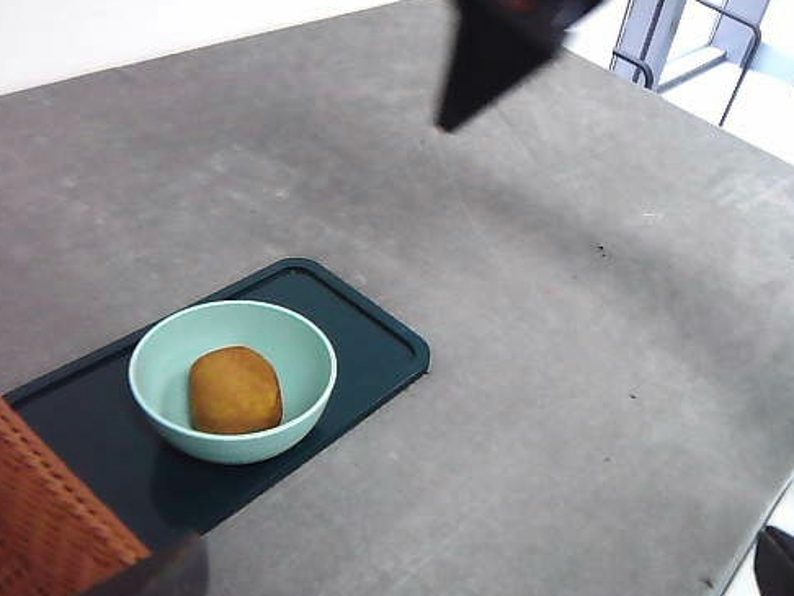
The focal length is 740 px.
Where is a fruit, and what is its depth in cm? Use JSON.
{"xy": [234, 391], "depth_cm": 46.2}
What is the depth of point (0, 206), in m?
0.613
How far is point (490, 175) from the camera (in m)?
0.790
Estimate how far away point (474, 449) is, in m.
0.526
